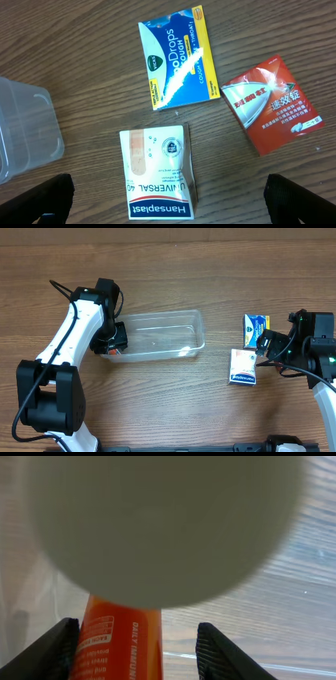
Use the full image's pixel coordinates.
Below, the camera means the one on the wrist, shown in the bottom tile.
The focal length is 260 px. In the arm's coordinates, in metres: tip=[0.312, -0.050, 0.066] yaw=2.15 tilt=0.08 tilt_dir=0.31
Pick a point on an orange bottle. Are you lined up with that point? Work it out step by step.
Orange bottle: at (118, 644)
Where the gripper would land: (137, 534)
Gap right in the picture ≈ -0.004 m
Gap up in the picture ≈ 0.014 m, after correcting for the viewing angle (in raw pixels, the point is below the landing spot)
Picture right, in the arm's axes = (cos(yaw), sin(yaw)) = (cos(2.15), sin(2.15)) = (-0.547, 0.837)
Picture up, in the arm's axes = (-sin(yaw), cos(yaw)) = (-0.837, -0.547)
Move = gap right * picture right + gap up * picture up = -0.004 * (-0.547, 0.837) + 0.014 * (-0.837, -0.547) = (-0.010, -0.011) m
Goal = tip + move = (0.312, -0.050) + (-0.010, -0.011) = (0.302, -0.061) m
Distance to move = sqrt((-0.010)^2 + (-0.011)^2) = 0.015 m
Lined up (within 0.02 m)? 0.015 < 0.02, so yes
